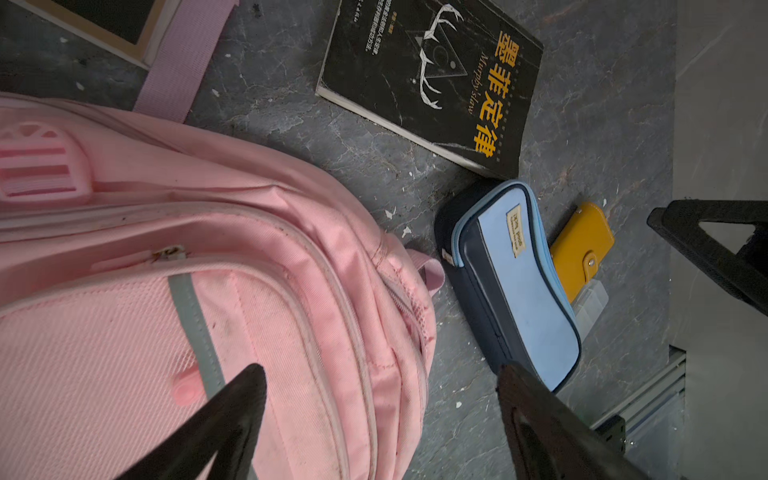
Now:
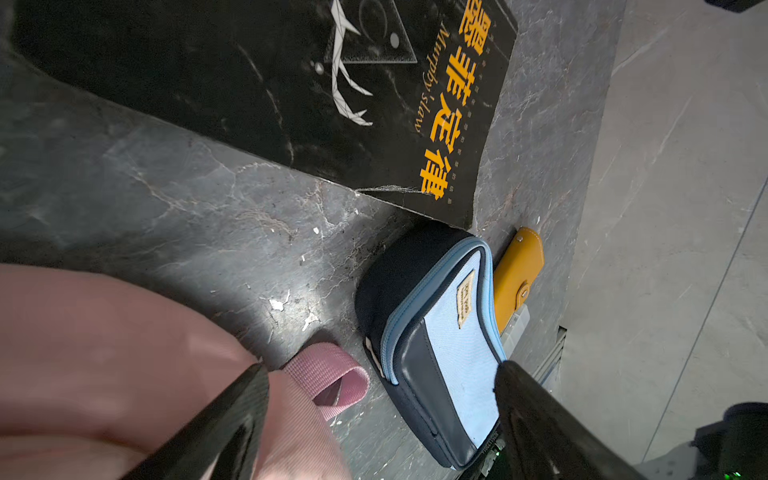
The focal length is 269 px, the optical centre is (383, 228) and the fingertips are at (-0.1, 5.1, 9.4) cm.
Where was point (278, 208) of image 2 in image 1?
[391, 157]
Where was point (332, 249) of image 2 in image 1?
[419, 187]
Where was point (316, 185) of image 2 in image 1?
[411, 147]
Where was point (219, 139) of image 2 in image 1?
[372, 113]
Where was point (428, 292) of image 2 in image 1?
[481, 204]
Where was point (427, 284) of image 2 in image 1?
[480, 202]
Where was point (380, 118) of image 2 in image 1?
[446, 105]
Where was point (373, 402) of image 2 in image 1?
[449, 318]
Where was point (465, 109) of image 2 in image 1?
[505, 100]
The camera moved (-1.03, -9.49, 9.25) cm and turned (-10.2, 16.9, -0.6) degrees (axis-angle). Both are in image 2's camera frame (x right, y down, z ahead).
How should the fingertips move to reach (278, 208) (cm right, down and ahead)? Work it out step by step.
Same point in image 1: (391, 157)
Lens distortion: small
With the camera's turn undone = (391, 157) rotated by (10.2, -16.9, 0.6) degrees = (309, 98)
Shift in y = 98 − 208 = -110 px
Pixels from centre = 98 − 228 = -130 px
Depth = (focal length × move down − pixels from centre × move ahead) / shift = (269 × (-9.49) − (-130) × 9.25) / (-110) = (-2552.81 − (-1202.5)) / (-110) = -1350.31 / (-110) = 12.3 cm
Right of the camera = (x − centre x) × depth / focal length = (278 − 383) × 12.3 / 269 = -4.8 cm
Down from the camera = (y − centre y) × depth / focal length = (208 − 228) × 12.3 / 269 = -0.9 cm
From the fingertips = (right, down, depth) − fingertips = (-4.8, -0.9, 12.3) − (-0.1, 5.1, 9.4) = (-4.7, -6.0, 2.9) cm
Is that point where the fingertips would close? no
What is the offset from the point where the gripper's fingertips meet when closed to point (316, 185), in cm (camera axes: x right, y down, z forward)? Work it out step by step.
Same point in image 1: (411, 147)
Lens distortion: small, but non-square pixels can throw off triangulation
Estimated depth ≈ 14.3 cm
Right of the camera = (x − centre x) × depth / focal length = (316 − 383) × 14.3 / 269 = -3.6 cm
Down from the camera = (y − centre y) × depth / focal length = (185 − 228) × 14.3 / 269 = -2.3 cm
From the fingertips = (right, down, depth) − fingertips = (-3.6, -2.3, 14.3) − (-0.1, 5.1, 9.4) = (-3.5, -7.4, 4.9) cm
Is that point where the fingertips would close? no
